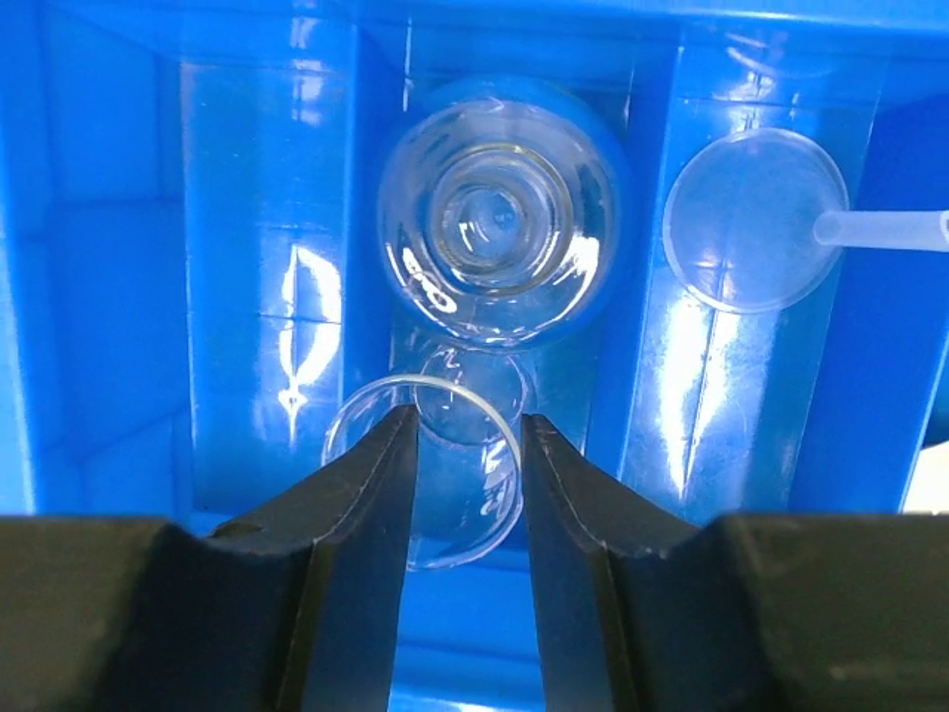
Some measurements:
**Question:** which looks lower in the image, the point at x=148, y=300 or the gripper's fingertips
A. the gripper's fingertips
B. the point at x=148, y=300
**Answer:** A. the gripper's fingertips

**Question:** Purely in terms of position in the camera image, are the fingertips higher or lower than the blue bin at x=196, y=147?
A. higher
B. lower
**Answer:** B. lower

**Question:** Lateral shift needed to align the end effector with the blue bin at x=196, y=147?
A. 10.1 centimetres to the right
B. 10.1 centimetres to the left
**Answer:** B. 10.1 centimetres to the left

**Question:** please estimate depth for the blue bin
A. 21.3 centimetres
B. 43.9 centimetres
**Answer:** A. 21.3 centimetres

